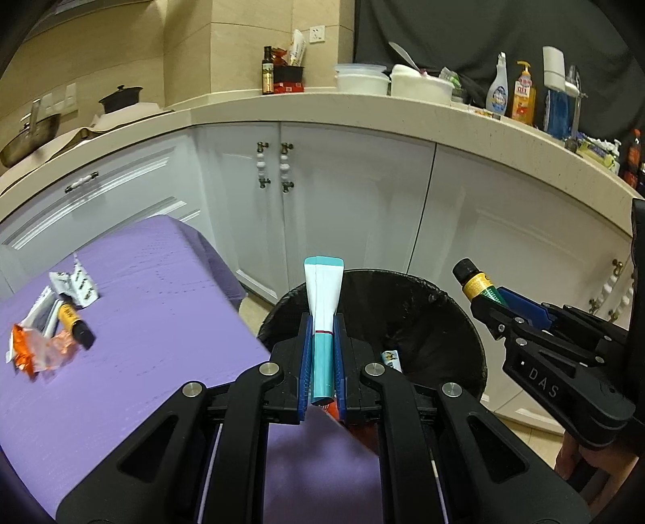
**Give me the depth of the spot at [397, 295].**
372 millimeters

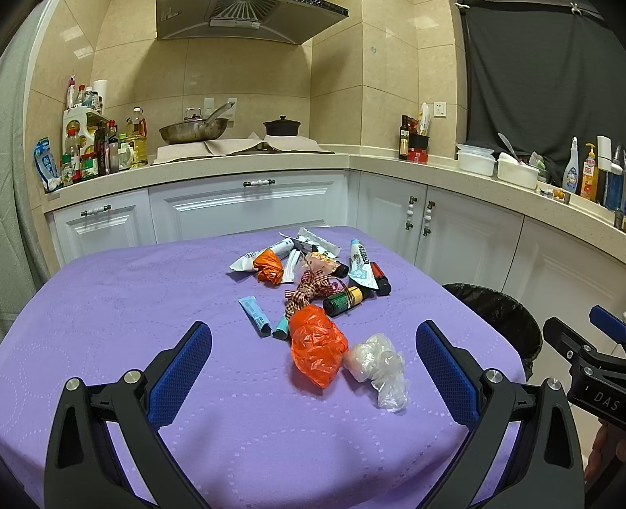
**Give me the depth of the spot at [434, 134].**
1180 millimeters

